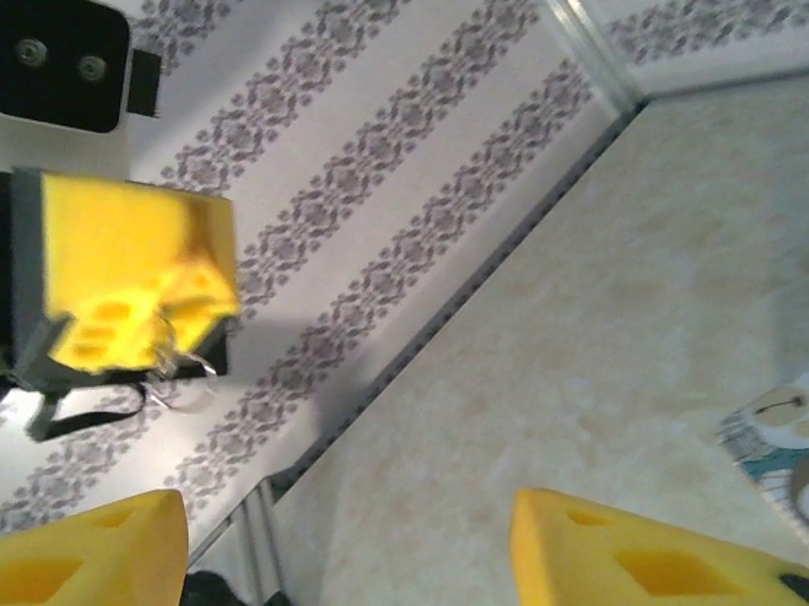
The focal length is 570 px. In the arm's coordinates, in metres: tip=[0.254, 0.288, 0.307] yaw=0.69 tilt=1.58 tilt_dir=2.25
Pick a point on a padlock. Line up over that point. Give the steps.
Padlock: pixel (139, 274)
Going straight down, the gripper lands: below the image
Gap right in the image: about -0.019 m
Gap up in the image: about 0.049 m
Image right, in the arm's axes = (cos(yaw), sin(yaw)) = (cos(0.69), sin(0.69)) = (0.771, 0.637)
Image up, in the arm's axes = (-sin(yaw), cos(yaw)) = (-0.637, 0.771)
Move = gap right * image right + gap up * image up = -0.019 * (0.771, 0.637) + 0.049 * (-0.637, 0.771) = (-0.046, 0.026) m
New position = tip + move = (0.254, 0.288) + (-0.046, 0.026) = (0.208, 0.314) m
Distance to move = sqrt((-0.046)^2 + 0.026^2) = 0.053 m
Lined up to begin with (within 0.02 m)? 0.053 >= 0.02, so no
